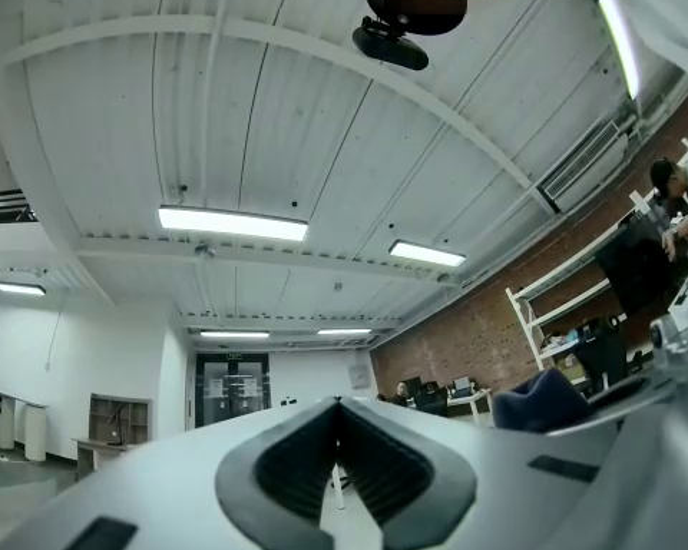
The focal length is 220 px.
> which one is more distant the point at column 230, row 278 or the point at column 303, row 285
The point at column 303, row 285
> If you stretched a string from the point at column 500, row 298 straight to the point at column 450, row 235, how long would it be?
1.56 m
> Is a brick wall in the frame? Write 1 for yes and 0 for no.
1
